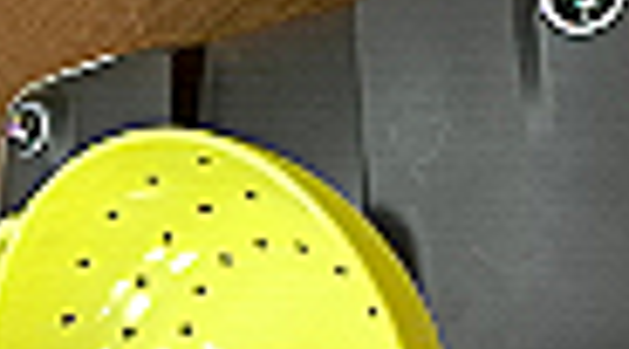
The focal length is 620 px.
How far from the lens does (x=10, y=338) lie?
0.17 m

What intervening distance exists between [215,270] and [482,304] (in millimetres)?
286

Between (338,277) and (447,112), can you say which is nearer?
(338,277)

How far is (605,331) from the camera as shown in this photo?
374 mm

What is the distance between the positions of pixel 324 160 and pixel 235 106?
12.3 centimetres

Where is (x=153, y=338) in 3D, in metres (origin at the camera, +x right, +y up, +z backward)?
(-0.044, -0.046, -0.177)

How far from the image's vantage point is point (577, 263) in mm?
387

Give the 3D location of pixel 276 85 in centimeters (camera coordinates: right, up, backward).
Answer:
(-3.3, 8.2, -57.4)

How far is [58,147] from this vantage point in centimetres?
65.2

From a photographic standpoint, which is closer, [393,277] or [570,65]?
[393,277]

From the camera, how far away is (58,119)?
65.6 centimetres

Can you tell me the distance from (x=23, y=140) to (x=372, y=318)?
2.027ft

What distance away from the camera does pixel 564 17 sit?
0.41 metres

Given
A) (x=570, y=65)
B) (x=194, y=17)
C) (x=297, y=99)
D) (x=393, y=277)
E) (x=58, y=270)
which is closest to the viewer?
(x=393, y=277)

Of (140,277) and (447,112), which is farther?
(447,112)

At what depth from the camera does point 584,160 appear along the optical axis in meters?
0.39

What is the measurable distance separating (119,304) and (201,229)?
0.03 meters

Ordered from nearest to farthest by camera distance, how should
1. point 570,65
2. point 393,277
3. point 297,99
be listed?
point 393,277
point 570,65
point 297,99

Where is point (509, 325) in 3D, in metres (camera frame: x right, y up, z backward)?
(0.131, -0.101, -0.405)

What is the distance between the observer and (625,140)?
38.2cm

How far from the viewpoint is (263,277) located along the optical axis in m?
0.17

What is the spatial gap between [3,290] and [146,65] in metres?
0.47

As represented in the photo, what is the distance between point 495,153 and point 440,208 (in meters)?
0.06
